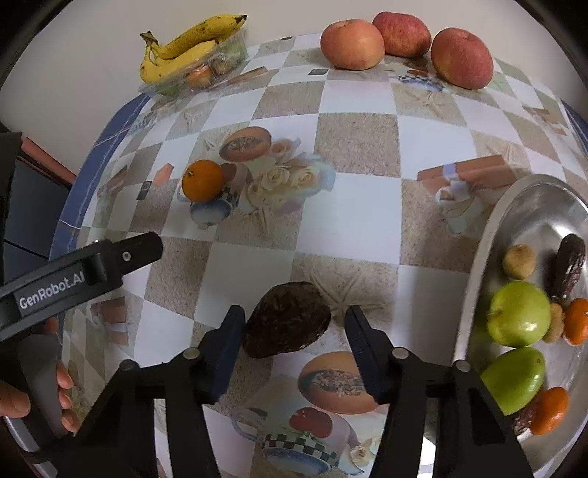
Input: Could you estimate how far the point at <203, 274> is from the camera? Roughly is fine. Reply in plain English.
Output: The point at <203, 274> has a depth from the camera of 163mm.
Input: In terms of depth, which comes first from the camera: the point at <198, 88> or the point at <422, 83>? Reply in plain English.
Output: Out of the point at <198, 88> and the point at <422, 83>, closest to the camera is the point at <422, 83>.
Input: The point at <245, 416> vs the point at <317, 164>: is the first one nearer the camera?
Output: Yes
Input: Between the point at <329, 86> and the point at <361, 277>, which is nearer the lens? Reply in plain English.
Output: When the point at <361, 277> and the point at <329, 86> are compared by distance to the camera, the closer is the point at <361, 277>.
